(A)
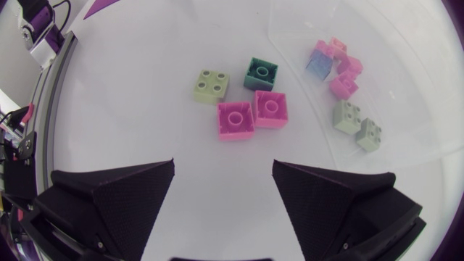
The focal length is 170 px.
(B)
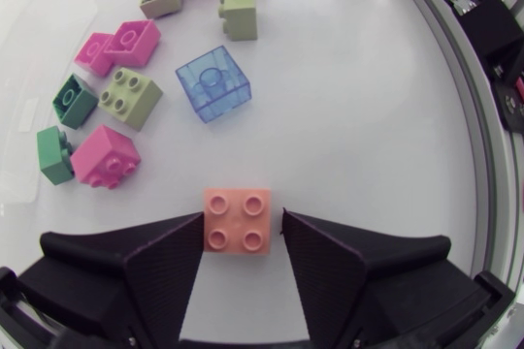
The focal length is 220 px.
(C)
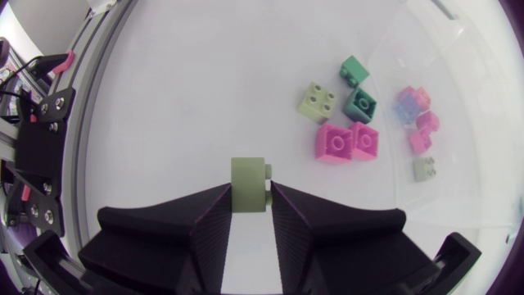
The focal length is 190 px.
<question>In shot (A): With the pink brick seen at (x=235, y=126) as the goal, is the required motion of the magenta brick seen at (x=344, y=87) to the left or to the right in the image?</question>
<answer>left</answer>
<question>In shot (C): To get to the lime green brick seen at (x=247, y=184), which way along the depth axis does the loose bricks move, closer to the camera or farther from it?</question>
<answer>closer</answer>
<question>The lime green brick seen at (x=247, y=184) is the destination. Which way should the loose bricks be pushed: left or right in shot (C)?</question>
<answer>left</answer>
